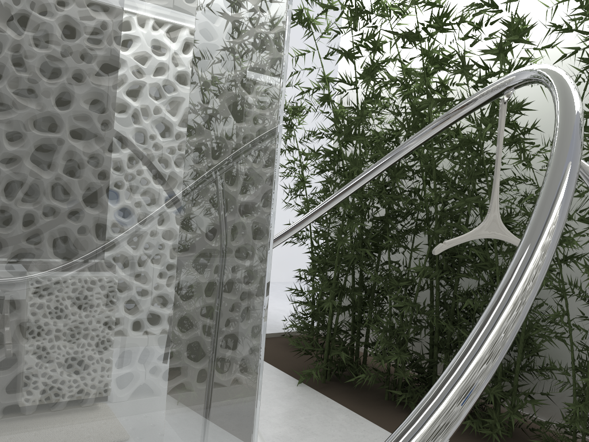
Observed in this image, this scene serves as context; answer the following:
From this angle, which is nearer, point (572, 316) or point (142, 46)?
point (142, 46)

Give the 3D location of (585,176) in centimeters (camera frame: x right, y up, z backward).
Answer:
(60, 9, -105)

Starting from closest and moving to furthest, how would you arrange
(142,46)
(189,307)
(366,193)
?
(142,46), (189,307), (366,193)

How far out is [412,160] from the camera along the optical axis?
4243mm

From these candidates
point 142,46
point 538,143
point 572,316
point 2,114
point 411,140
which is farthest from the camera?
point 538,143

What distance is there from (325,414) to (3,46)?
10.3 ft

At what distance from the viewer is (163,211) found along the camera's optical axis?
146 centimetres

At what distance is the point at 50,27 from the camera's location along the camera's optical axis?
1266 millimetres

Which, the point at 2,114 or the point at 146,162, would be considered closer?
the point at 2,114

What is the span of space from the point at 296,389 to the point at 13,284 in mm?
3146

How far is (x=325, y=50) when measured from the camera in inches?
404

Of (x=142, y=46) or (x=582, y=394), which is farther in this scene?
(x=582, y=394)

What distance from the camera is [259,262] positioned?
1649mm

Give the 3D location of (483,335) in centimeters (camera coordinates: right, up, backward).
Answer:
(28, -17, -76)

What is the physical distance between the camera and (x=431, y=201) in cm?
415

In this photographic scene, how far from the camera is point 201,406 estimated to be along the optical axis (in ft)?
5.13

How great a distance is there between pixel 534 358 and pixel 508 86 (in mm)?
2562

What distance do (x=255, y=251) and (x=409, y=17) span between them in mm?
4414

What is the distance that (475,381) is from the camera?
0.72 meters

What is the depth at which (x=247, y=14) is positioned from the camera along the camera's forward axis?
5.14 ft

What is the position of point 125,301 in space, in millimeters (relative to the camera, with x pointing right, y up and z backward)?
(-469, -224, -1413)

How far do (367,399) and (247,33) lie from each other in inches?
131

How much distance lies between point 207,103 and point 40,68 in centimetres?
45
